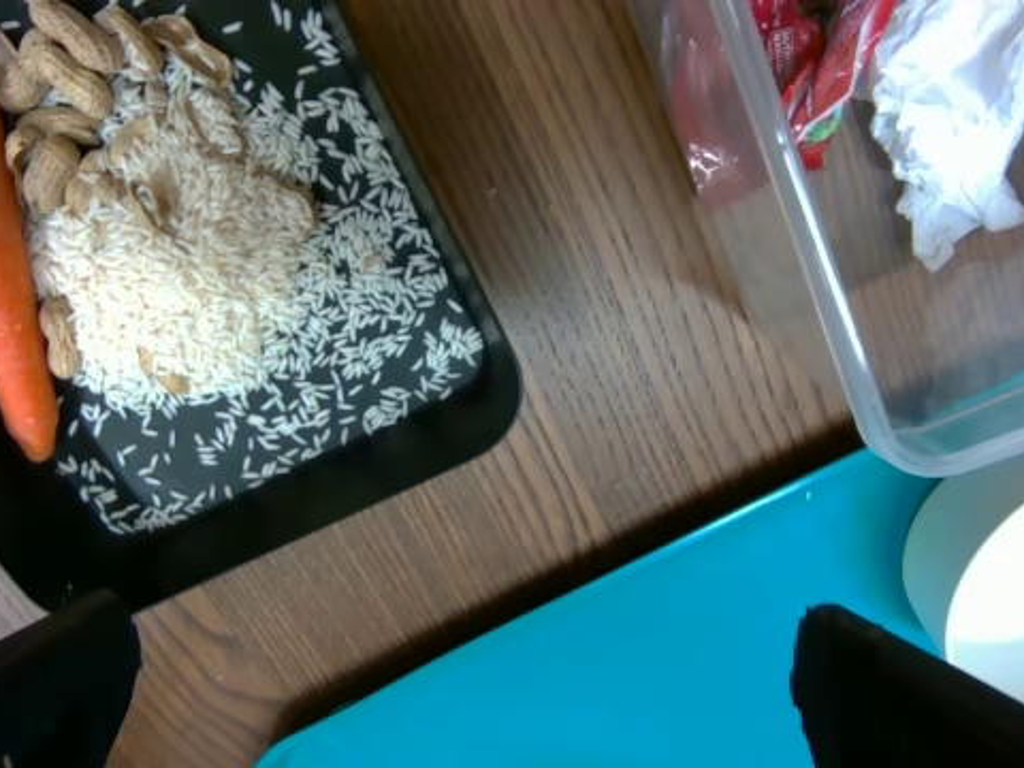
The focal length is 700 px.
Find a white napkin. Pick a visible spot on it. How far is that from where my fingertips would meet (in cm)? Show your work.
Where the fingertips would meet: pixel (461, 631), depth ≈ 9.5 cm
White napkin: pixel (965, 50), depth ≈ 20.3 cm
Ahead = object depth - fingertip depth = 20.3 - 9.5 = 10.8 cm
Right of the fingertips ≈ 14.8 cm
Down from the fingertips ≈ -13.3 cm
Total distance = √(ahead² + right² + down²) = √(10.8² + 14.8² + (-13.3)²) = 22.6 cm
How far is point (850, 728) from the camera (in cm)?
8.3
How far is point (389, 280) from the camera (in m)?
0.244
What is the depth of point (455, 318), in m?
0.249
